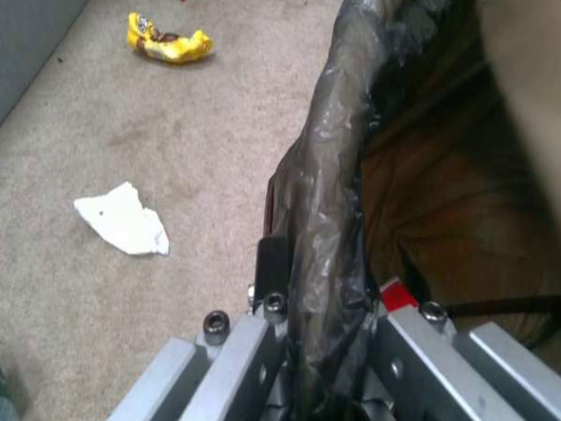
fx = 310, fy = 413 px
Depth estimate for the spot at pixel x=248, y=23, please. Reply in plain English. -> Approximately 76.2cm.
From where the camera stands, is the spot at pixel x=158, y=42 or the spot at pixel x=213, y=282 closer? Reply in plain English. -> The spot at pixel x=213, y=282 sits closer.
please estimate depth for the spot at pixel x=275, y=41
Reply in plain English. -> Around 73.0cm.
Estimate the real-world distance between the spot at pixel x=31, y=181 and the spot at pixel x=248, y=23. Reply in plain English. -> I'd say 53.1cm.
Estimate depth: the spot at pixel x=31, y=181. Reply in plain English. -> Around 46.5cm.
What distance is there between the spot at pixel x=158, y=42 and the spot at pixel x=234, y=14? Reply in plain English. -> They're about 23.5cm apart.
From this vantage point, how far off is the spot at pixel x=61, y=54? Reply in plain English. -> The camera is 63.5cm from the spot at pixel x=61, y=54.
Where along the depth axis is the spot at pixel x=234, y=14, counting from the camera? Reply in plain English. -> Somewhere near 78.4cm.
